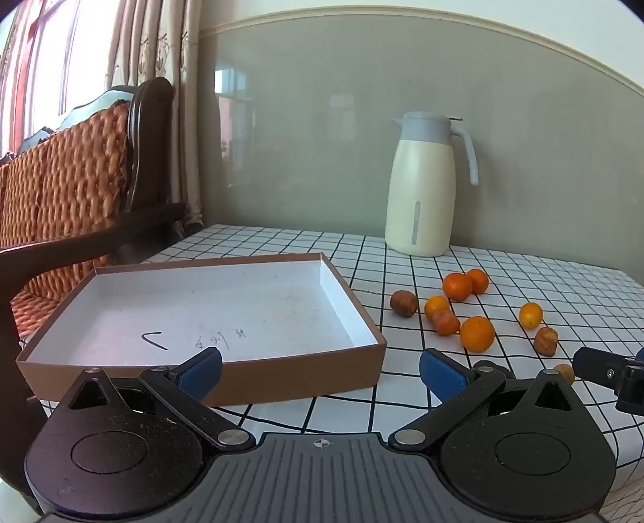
Pixel <214, 41> appears at a camera distance of 57.1 cm.
The scene depth at pixel <322, 126> is 62.0 cm.
Out of pixel <239, 258> and pixel <300, 152>, the one further from the camera is pixel <300, 152>.
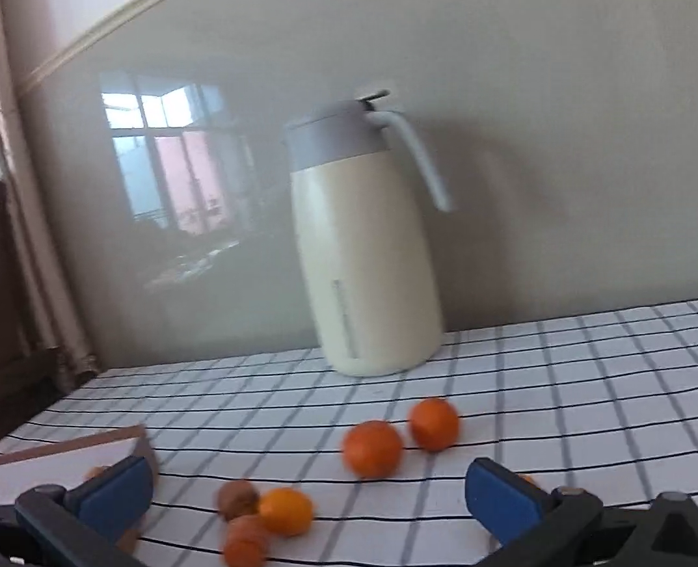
Pixel <311, 236> appears at a camera distance of 47.2 cm.
The scene depth at pixel <250, 487> is 28.7 cm.
Out of pixel <516, 254> and pixel <50, 148>, the one further from the camera is pixel <50, 148>.
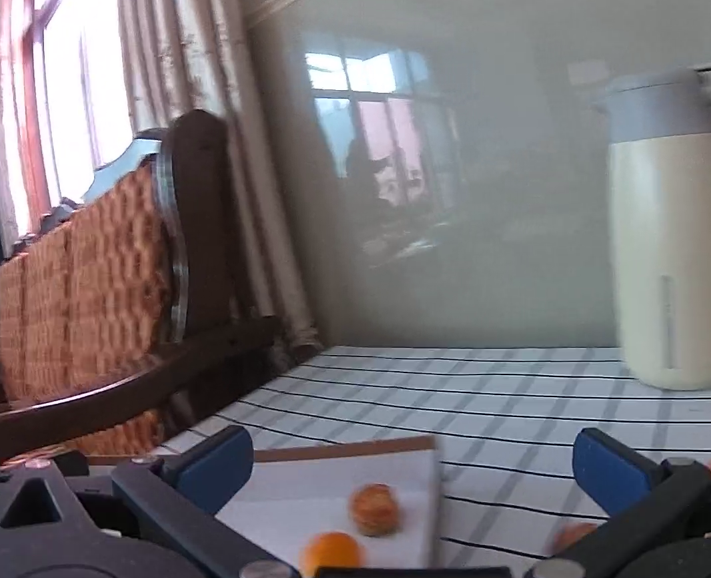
Pixel <325, 274> appears at a camera distance of 76.6 cm.
The scene depth at pixel <337, 452> is 33.5 cm.
Out of pixel <85, 175> and pixel <202, 533>, the one further from the camera is pixel <85, 175>.
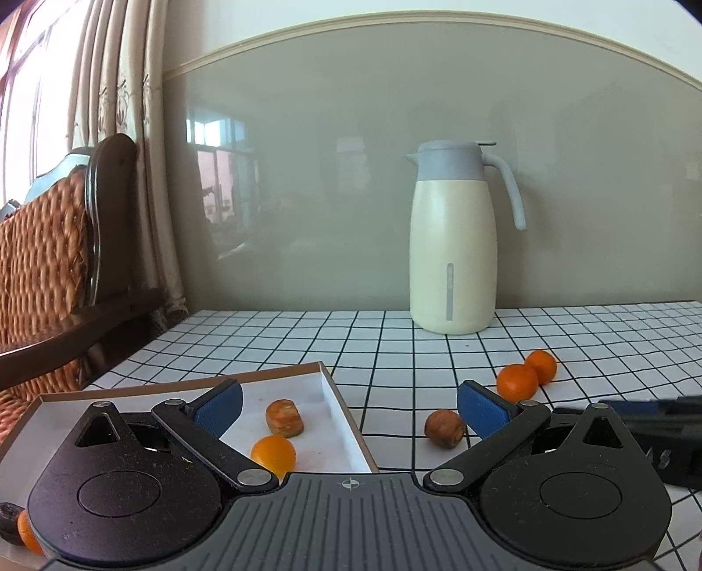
Pixel <246, 332> appears at a camera distance of 50.9 cm.
The scene depth at pixel <394, 309> is 59.3 cm.
Out of pixel <131, 366> and pixel <246, 177>, the one further from the camera is pixel <246, 177>.
